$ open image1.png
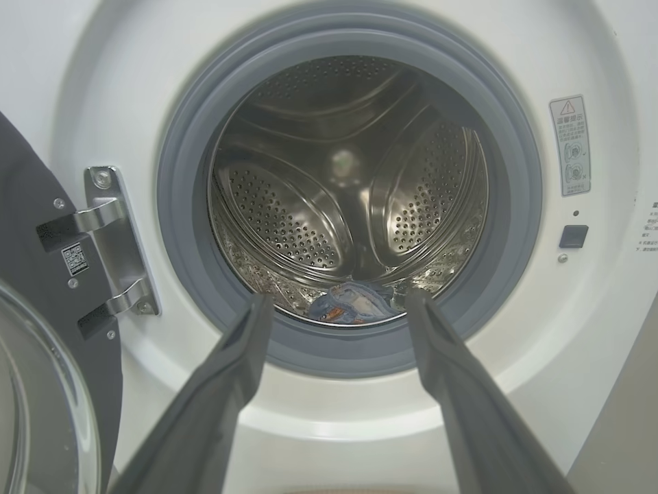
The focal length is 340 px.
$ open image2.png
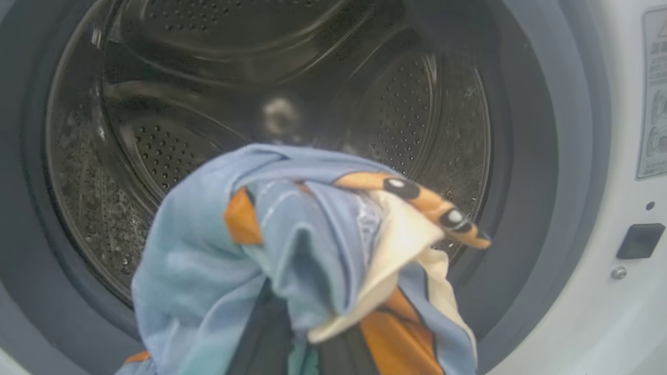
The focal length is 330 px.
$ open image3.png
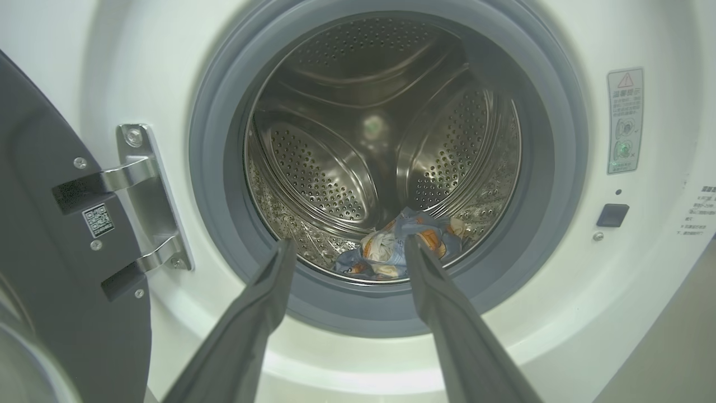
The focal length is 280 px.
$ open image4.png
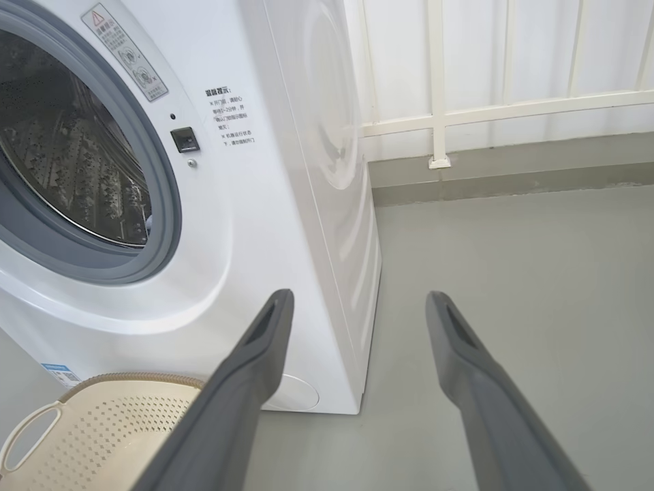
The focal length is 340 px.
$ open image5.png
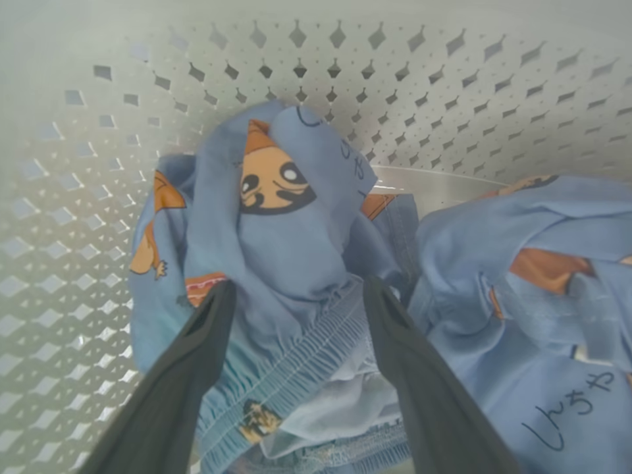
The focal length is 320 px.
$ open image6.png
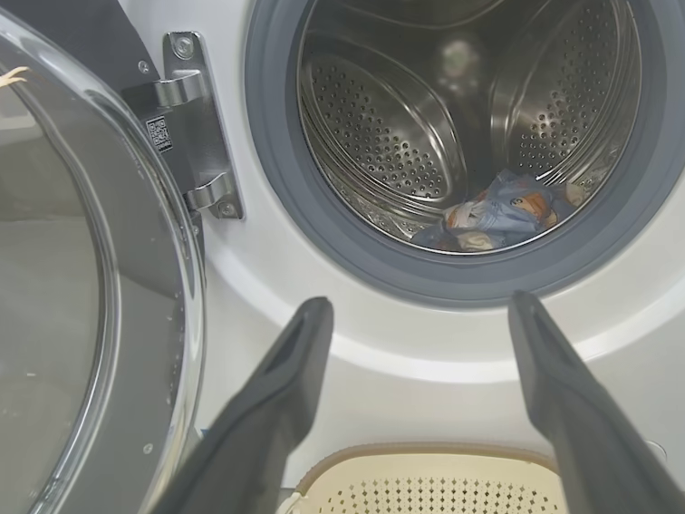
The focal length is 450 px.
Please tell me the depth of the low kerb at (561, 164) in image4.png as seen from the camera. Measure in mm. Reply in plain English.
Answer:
The depth is 909 mm.
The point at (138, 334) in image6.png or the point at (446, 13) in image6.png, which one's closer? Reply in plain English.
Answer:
The point at (138, 334) in image6.png is nearer.
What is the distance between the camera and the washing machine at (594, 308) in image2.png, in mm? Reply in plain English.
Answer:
Around 209 mm.
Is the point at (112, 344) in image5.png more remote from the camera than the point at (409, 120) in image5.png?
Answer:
yes
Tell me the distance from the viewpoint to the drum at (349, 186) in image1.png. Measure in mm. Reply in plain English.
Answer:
Depth: 578 mm.
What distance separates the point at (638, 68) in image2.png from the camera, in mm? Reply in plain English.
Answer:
Around 146 mm.
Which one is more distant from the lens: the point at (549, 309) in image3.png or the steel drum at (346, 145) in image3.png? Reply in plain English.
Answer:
I think the steel drum at (346, 145) in image3.png.
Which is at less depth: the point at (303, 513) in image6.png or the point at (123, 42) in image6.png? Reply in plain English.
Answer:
Should be the point at (123, 42) in image6.png.
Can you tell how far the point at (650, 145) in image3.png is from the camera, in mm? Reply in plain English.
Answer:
Looks like 204 mm.
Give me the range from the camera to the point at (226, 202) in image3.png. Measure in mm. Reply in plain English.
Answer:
That's 231 mm.
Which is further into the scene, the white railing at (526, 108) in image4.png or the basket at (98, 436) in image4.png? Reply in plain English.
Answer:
The white railing, it's more distant.
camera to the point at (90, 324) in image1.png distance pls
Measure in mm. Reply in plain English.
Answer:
Looks like 262 mm.
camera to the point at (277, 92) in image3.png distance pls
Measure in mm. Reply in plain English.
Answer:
Depth: 470 mm.
